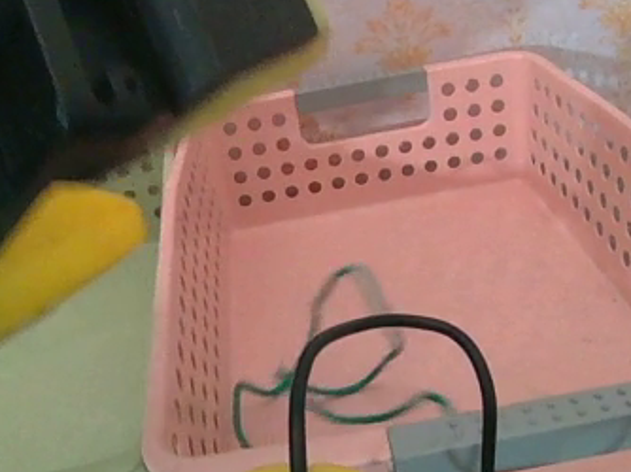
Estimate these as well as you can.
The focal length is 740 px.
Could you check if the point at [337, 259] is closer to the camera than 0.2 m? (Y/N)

N

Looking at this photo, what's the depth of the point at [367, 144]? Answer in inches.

17.8 in

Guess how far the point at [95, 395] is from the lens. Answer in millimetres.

352 mm

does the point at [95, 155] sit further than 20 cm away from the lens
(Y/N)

N

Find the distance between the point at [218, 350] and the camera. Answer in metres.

0.331 m

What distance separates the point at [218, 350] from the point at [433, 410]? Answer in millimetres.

98 mm

